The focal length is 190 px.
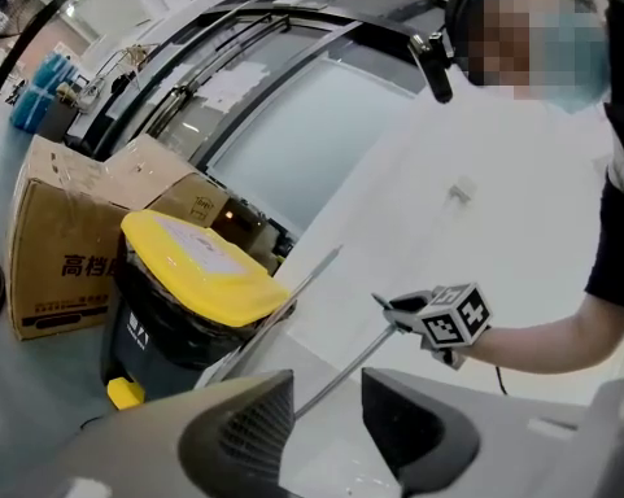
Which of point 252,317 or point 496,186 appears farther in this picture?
point 496,186

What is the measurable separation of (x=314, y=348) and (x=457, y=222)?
0.654m

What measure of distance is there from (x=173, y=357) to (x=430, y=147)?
0.977m

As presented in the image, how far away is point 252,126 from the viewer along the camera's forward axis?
1.133 meters

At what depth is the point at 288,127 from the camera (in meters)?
1.096

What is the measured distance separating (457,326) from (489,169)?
0.772 meters

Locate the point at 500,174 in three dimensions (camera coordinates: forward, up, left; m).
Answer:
(0.586, 0.340, -0.750)

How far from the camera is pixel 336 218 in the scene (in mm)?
631

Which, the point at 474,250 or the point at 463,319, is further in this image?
the point at 474,250

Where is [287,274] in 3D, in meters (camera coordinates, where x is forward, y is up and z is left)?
(0.620, -0.080, 0.079)

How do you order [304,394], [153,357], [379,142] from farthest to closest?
[379,142], [304,394], [153,357]

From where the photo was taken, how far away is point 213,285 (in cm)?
30.7

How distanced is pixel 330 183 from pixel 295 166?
0.218m

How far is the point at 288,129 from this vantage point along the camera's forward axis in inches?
43.08

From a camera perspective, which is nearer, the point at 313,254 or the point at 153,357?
the point at 153,357

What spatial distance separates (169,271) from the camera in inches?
11.00

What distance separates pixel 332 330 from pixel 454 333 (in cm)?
40.9

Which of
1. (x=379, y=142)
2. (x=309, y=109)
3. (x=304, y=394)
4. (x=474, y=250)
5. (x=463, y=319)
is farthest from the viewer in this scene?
(x=309, y=109)

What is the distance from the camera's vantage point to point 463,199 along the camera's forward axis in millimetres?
592

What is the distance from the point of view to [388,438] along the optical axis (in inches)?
2.62

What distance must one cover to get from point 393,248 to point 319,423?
55.3 centimetres

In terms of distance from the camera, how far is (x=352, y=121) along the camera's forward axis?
1049 millimetres

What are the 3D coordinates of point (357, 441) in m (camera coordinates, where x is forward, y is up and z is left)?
(0.348, -0.492, -0.108)
